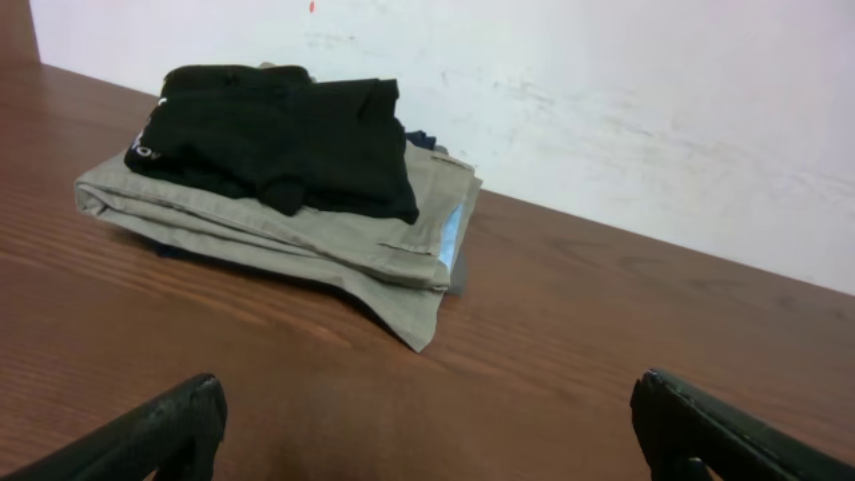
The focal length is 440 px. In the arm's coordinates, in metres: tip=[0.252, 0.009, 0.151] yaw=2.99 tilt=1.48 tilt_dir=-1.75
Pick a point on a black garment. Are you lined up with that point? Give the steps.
Black garment: pixel (274, 138)
Where the gripper would land, going straight down: below the picture
Gap right in the picture: about -0.109 m
Gap up in the picture: about 0.262 m
Picture right, in the arm's axes = (cos(yaw), sin(yaw)) = (cos(2.99), sin(2.99)) = (-0.989, 0.151)
Picture up, in the arm's axes = (-sin(yaw), cos(yaw)) = (-0.151, -0.989)
Move = gap right * picture right + gap up * picture up = -0.109 * (-0.989, 0.151) + 0.262 * (-0.151, -0.989) = (0.068, -0.276) m
Goal = tip + move = (0.252, 0.009) + (0.068, -0.276) = (0.320, -0.267) m
Distance to move = sqrt(0.068^2 + (-0.276)^2) = 0.284 m
Lined up (within 0.02 m)? 0.284 >= 0.02, so no
